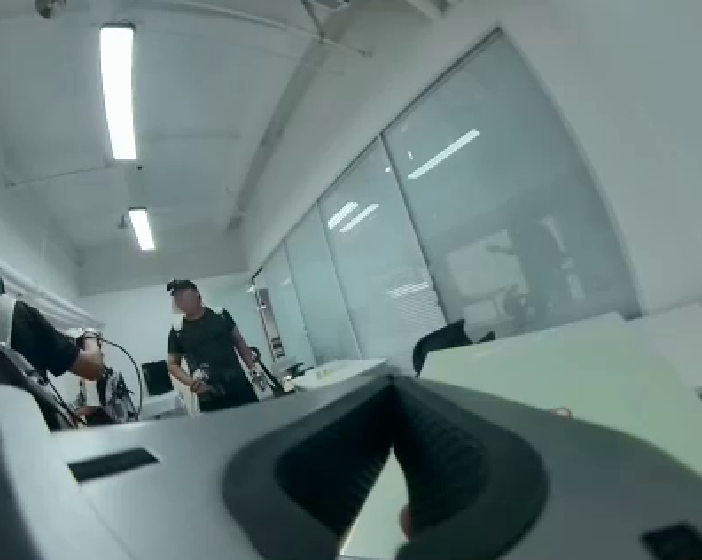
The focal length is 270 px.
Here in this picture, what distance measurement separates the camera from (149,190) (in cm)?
318.2

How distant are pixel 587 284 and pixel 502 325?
477mm

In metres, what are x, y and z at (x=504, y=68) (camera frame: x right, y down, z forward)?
(0.697, -0.991, 0.883)

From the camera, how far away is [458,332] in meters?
1.114

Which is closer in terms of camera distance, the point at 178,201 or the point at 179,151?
the point at 179,151

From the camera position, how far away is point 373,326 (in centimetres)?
214.5

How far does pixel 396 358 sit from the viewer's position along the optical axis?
6.538 feet

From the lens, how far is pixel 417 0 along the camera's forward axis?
38.21 inches

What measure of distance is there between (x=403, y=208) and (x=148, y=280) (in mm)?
4657

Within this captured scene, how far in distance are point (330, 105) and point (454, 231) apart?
1596mm

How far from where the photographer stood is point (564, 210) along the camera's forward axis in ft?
2.851

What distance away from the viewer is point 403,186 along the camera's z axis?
1582 millimetres

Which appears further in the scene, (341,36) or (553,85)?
(341,36)

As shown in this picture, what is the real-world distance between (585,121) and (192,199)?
462.6 cm

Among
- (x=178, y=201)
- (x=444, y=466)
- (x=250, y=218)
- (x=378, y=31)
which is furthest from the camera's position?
(x=250, y=218)

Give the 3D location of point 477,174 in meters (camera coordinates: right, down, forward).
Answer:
(0.626, -0.522, 1.163)

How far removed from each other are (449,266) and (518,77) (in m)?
1.049

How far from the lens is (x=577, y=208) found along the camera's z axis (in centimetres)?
82.5

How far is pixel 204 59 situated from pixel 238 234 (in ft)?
11.505

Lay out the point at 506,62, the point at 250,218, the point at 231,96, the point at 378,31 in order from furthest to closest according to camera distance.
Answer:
the point at 250,218
the point at 231,96
the point at 378,31
the point at 506,62

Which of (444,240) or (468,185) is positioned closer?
(468,185)

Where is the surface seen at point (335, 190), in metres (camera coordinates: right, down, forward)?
(-0.142, -0.758, 2.202)

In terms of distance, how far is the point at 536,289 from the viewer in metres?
1.055
